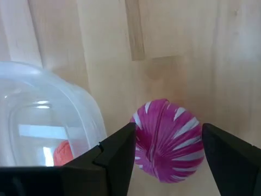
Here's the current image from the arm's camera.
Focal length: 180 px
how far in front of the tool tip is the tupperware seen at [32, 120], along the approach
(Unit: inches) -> ~2.5 in.
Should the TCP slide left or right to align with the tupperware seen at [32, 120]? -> Left.
